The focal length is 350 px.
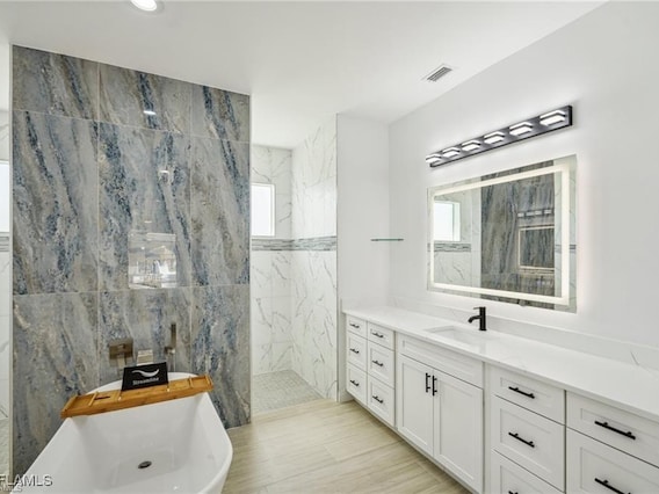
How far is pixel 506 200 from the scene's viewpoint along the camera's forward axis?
2374 mm

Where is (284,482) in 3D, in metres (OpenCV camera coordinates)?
(-0.28, 1.51, 2.23)

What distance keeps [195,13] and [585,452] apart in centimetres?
292

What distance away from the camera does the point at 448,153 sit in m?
2.81

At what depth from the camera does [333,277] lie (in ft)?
11.2

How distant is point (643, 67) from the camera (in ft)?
5.43

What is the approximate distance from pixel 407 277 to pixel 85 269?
2611 millimetres

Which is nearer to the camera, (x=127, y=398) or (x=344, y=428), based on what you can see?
(x=127, y=398)

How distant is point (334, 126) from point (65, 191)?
2.25m

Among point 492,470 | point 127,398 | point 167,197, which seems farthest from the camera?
point 167,197

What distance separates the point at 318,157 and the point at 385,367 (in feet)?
7.42

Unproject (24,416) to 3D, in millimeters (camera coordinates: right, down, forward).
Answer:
(-1965, 1100, 2328)

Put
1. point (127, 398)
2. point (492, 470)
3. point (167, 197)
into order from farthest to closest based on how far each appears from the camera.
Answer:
point (167, 197)
point (127, 398)
point (492, 470)

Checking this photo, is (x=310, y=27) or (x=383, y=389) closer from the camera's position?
(x=310, y=27)

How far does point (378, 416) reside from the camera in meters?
2.86

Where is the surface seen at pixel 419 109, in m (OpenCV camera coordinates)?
(0.85, -1.28, 3.22)

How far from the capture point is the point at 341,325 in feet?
11.1

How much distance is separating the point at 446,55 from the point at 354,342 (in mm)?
2429

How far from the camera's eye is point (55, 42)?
230cm

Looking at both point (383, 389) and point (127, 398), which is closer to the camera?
point (127, 398)

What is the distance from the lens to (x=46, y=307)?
94.4 inches

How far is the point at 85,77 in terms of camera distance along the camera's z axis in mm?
2514

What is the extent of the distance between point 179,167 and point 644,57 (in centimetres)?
298
